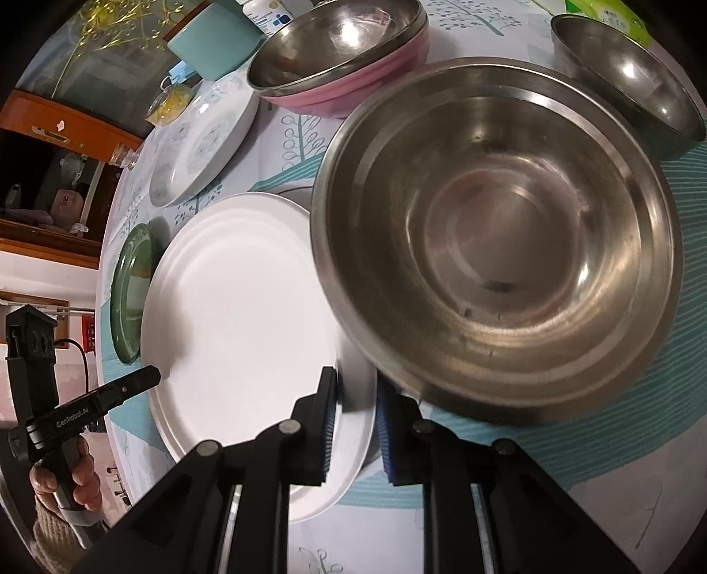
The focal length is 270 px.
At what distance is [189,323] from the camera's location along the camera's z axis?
0.185 meters

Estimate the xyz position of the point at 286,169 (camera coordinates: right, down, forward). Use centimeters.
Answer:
(-5.0, -9.9, 17.6)

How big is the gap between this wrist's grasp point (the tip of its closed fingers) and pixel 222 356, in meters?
0.099

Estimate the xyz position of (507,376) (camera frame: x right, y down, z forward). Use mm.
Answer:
(49, 23, 74)

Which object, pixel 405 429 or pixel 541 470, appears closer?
pixel 541 470

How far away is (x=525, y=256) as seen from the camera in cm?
11.0

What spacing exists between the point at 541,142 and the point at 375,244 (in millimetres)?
97

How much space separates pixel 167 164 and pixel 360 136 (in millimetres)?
297

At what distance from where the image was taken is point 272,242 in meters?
0.148

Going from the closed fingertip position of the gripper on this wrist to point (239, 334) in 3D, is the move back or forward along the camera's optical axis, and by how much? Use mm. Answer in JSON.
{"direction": "forward", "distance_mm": 30}

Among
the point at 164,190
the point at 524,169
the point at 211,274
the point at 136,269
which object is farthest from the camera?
the point at 136,269

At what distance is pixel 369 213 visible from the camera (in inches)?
4.45

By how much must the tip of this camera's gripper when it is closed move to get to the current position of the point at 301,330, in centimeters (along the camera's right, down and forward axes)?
(-2.9, -2.3, 1.1)

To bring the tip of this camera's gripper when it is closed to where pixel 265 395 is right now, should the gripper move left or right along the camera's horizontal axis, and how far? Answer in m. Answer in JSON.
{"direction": "left", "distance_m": 0.054}

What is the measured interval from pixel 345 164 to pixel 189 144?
0.298 meters

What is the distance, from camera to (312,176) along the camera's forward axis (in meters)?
0.166

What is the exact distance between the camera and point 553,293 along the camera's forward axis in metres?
0.097

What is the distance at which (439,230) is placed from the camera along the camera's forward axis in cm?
12.6

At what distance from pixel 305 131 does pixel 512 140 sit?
148 mm

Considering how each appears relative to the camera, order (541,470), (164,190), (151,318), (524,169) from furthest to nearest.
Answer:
1. (164,190)
2. (151,318)
3. (524,169)
4. (541,470)

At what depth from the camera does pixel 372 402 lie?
0.366 ft

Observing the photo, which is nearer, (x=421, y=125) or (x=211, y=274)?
(x=421, y=125)

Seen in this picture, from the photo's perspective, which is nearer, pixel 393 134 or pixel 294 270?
pixel 393 134

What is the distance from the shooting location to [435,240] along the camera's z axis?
0.126 metres

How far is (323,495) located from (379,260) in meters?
0.121

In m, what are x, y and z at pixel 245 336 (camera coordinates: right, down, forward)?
(-0.068, 0.020, 0.158)

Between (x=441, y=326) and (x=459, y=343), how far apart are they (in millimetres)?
11
